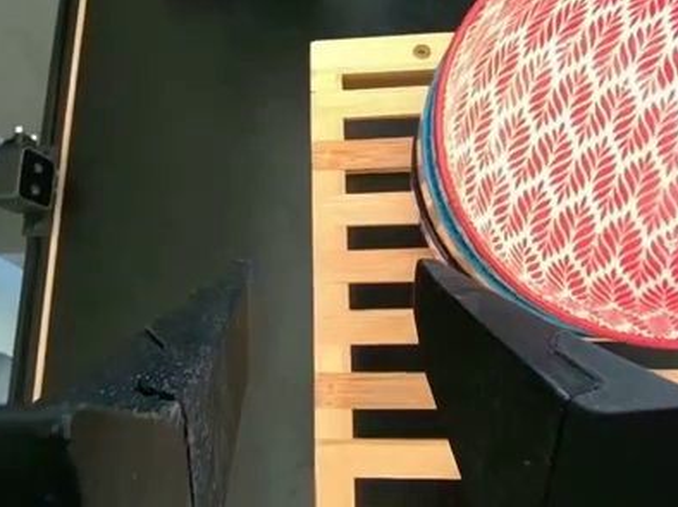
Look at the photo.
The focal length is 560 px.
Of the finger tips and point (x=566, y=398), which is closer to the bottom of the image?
point (x=566, y=398)
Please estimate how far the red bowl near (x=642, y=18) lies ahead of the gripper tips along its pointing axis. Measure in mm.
around 91 mm
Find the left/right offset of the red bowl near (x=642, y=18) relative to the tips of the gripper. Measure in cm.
10 cm right
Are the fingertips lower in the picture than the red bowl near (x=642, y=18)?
yes
